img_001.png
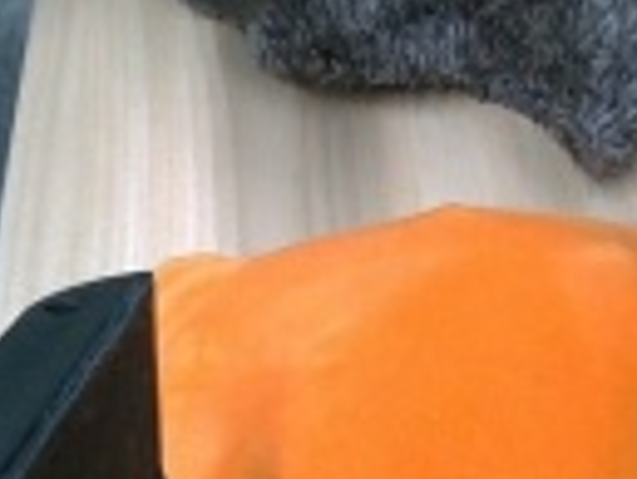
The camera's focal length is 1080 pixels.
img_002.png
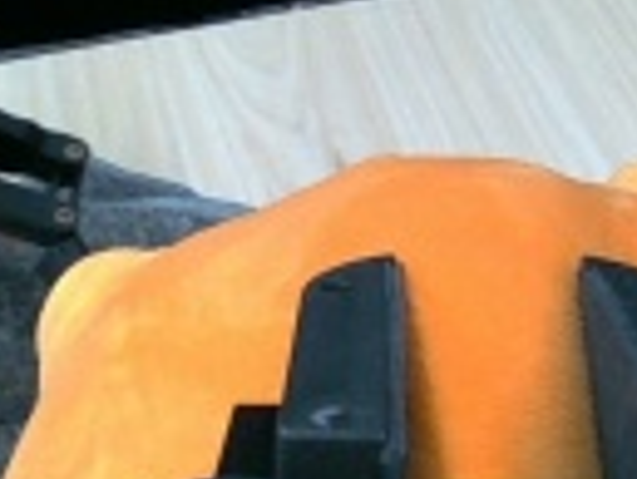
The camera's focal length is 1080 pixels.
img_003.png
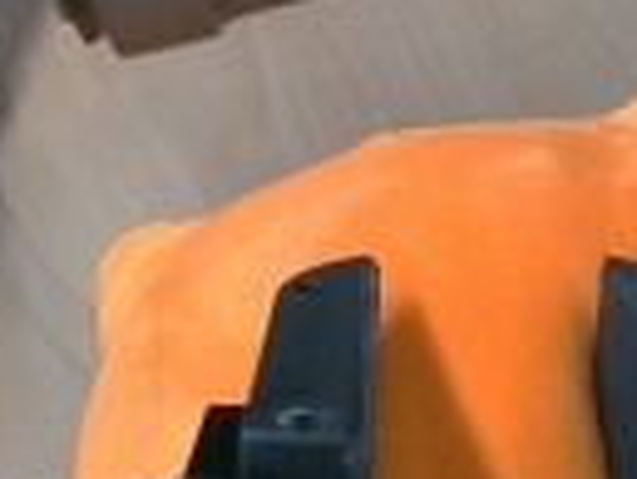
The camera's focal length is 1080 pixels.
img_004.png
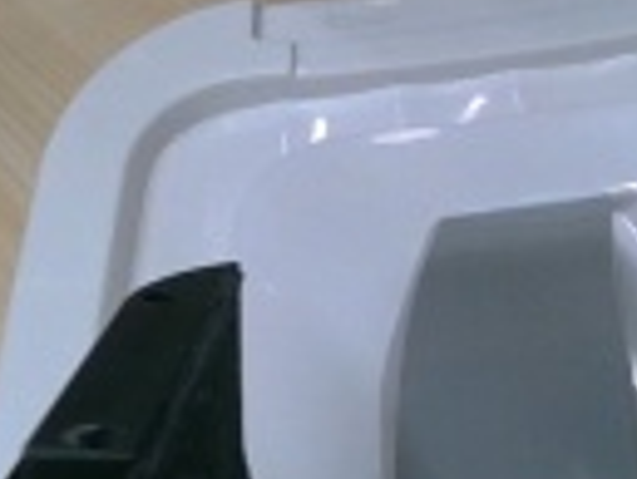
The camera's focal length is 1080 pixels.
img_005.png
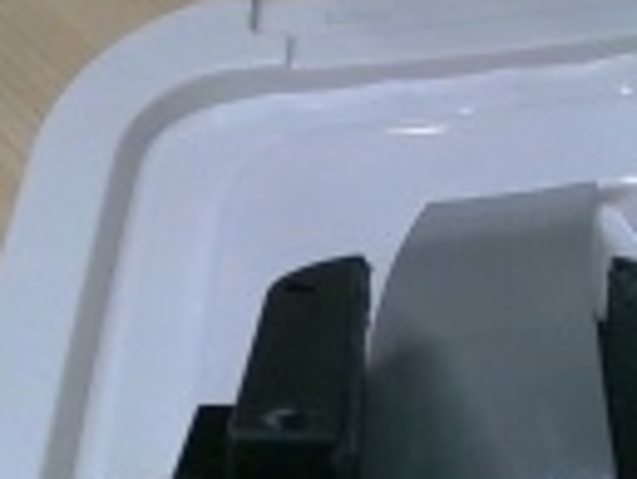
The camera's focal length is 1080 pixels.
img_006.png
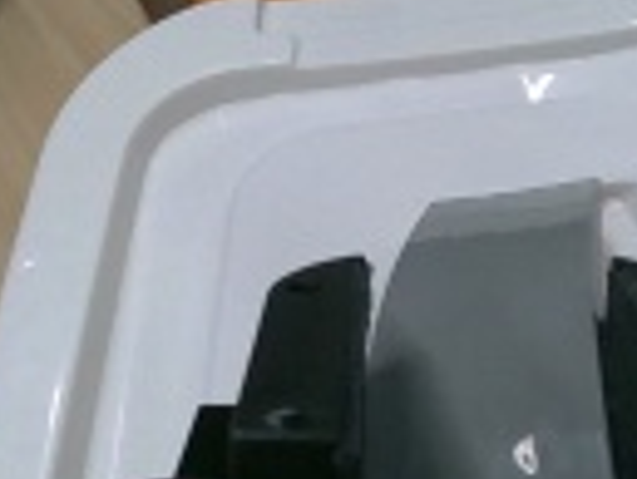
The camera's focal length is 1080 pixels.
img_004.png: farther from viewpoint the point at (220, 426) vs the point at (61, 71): the point at (61, 71)
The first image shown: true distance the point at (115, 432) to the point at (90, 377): 0.6cm
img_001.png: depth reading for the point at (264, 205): 27.0cm
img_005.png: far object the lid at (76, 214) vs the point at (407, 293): the lid at (76, 214)
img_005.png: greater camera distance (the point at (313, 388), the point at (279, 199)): the point at (279, 199)
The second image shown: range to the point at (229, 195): 47.2cm
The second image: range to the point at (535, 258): 10.8cm
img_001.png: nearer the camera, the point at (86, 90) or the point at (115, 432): the point at (115, 432)
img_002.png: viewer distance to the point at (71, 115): 51.2cm
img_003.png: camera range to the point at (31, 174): 16.8cm
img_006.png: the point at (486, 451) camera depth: 8.6cm
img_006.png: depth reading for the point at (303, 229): 18.1cm
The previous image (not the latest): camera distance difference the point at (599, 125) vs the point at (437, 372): 9.4cm
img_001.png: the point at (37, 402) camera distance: 7.5cm
